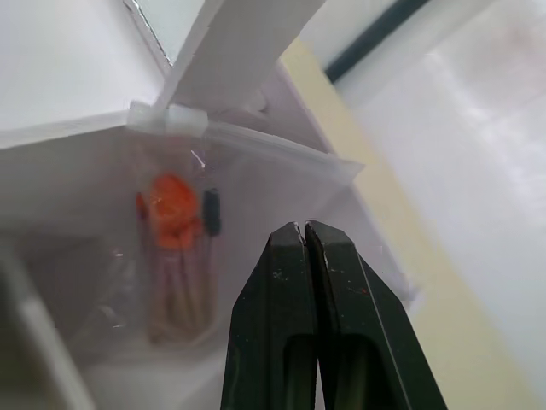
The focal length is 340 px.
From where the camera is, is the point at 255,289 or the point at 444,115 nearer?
the point at 255,289

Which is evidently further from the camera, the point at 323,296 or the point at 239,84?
the point at 239,84

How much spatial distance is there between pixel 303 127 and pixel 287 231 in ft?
0.295

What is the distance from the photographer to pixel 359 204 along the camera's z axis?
0.166 metres

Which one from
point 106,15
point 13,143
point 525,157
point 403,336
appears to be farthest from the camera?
point 525,157

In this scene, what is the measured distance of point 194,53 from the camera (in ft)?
0.320

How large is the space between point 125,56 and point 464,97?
0.580 metres

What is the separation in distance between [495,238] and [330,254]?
2.008 ft

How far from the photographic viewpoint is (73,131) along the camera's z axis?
93 mm

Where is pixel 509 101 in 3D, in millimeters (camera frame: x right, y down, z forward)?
(364, -155, 509)

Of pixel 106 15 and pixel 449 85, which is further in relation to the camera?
pixel 449 85

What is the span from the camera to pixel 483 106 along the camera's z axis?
0.534m

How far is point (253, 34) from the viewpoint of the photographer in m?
0.105

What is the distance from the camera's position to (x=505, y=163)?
1.747 feet

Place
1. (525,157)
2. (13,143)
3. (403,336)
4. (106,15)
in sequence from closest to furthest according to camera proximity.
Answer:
(403,336) < (13,143) < (106,15) < (525,157)

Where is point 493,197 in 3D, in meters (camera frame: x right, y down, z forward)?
(0.366, -0.008, 0.550)

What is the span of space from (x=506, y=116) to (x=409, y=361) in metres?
0.597

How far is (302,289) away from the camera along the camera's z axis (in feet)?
0.212

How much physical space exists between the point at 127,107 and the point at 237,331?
0.268ft

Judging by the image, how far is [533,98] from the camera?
492 millimetres

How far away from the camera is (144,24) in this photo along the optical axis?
0.378 feet

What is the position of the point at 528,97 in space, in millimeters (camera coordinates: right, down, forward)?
(382, -156, 495)

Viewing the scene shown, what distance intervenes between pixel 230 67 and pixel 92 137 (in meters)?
0.050
